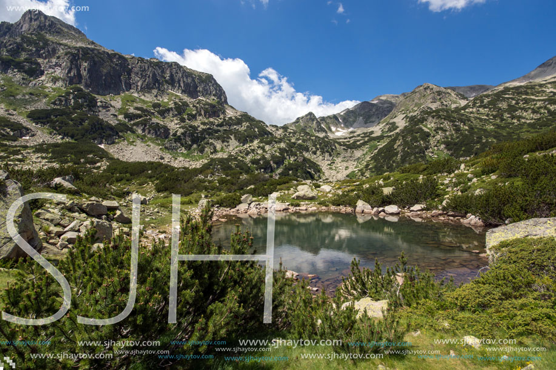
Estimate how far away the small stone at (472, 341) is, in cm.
441.8
